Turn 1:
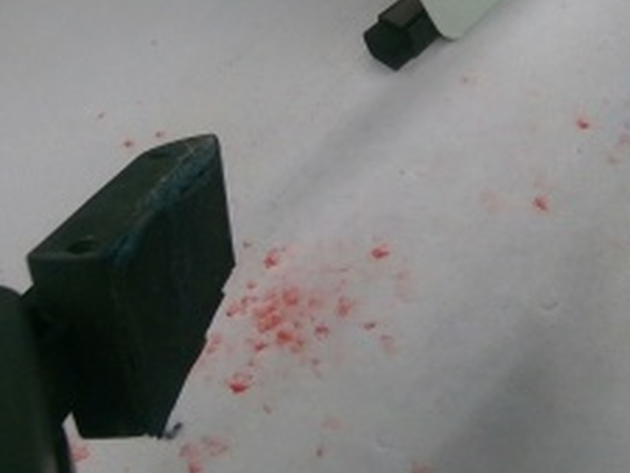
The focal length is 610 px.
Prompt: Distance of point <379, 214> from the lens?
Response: 17.2 centimeters

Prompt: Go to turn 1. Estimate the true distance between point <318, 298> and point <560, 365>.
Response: 6.5 centimeters

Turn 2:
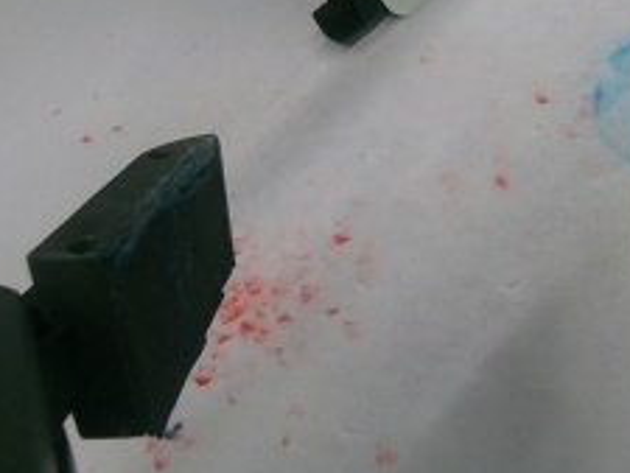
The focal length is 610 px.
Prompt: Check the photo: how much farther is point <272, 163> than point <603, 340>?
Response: 5.9 centimeters

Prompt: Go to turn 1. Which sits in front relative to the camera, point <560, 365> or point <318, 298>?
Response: Point <560, 365>

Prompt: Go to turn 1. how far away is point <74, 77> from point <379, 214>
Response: 15.6 centimeters

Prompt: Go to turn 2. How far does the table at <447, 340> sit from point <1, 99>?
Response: 20.3 centimeters

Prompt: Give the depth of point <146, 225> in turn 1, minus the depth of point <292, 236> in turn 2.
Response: -8.7 centimeters

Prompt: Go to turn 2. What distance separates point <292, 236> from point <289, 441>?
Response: 5.4 centimeters

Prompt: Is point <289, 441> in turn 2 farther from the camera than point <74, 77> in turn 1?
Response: No

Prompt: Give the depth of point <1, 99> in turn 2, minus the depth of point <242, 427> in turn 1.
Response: 9.7 centimeters

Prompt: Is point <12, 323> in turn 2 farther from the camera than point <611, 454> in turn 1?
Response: No

